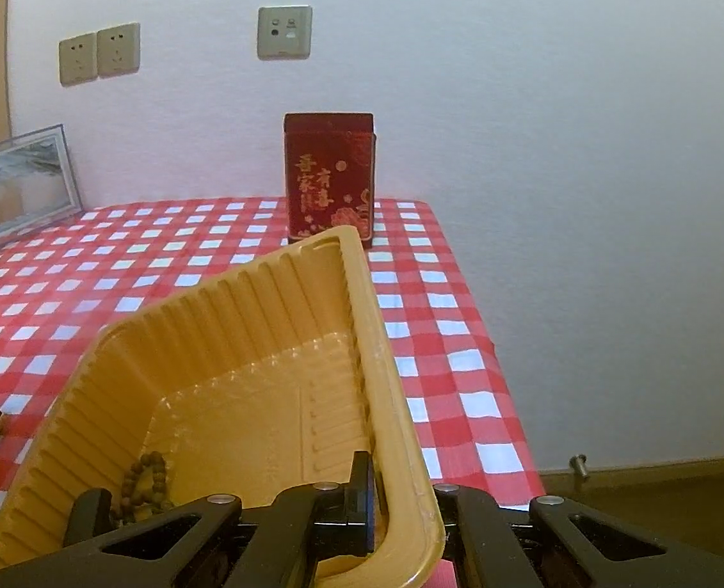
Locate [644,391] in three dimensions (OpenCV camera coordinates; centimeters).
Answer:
(68.1, 22.0, 99.3)

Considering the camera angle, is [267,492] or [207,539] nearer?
[207,539]

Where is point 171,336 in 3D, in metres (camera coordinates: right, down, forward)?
(-0.124, 0.025, 0.295)

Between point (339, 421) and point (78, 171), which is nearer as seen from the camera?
point (339, 421)

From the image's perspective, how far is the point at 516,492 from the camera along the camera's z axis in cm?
25.6

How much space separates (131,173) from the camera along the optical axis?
77.0 cm

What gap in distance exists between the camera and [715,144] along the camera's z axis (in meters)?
0.725

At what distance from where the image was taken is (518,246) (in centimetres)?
83.8

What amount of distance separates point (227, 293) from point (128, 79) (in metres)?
0.637

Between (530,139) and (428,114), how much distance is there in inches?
7.05

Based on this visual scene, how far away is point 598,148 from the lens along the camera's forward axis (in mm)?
750

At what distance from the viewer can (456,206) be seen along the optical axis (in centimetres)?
80.7

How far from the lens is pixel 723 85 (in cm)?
66.7

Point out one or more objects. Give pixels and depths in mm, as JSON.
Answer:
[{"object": "yellow tray", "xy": [384, 381], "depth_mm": 137}]

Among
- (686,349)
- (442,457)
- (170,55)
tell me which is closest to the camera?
(442,457)

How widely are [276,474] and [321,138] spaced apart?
41.6 cm

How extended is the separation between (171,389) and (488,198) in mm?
648

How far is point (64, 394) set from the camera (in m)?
0.225
